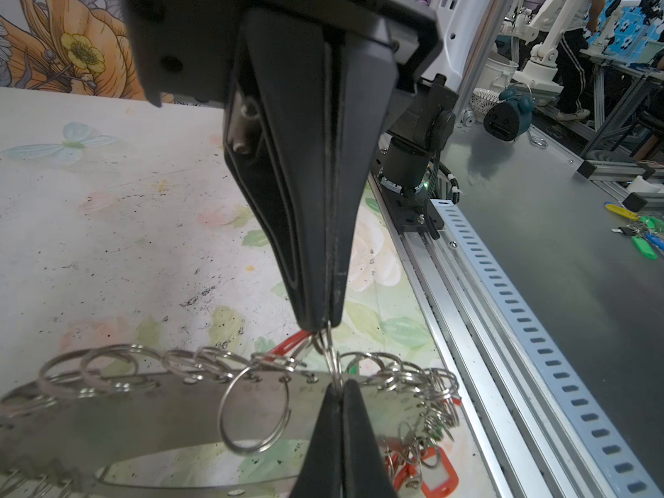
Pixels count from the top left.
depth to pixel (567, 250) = 39.0 centimetres.
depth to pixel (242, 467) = 18.3 centimetres.
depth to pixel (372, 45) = 7.9 centimetres.
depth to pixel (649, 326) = 31.1 centimetres.
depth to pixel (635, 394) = 25.2 centimetres.
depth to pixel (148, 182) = 36.3 centimetres.
